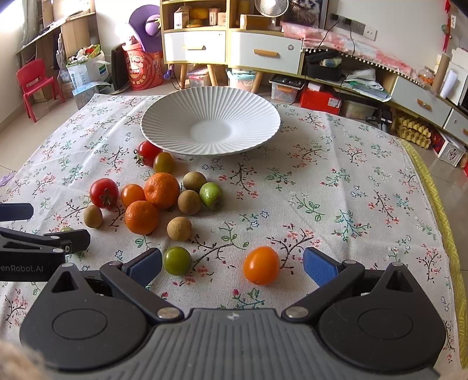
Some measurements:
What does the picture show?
Black gripper parts reach over a table with a floral cloth, a white bowl and scattered small round tomato-like items, with a cluttered room behind.

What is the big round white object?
It is a bowl.

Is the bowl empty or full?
empty

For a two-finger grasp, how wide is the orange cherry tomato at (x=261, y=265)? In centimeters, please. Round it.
3

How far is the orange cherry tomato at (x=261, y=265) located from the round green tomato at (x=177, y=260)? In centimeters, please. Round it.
7

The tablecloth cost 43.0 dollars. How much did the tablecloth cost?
43.0 dollars

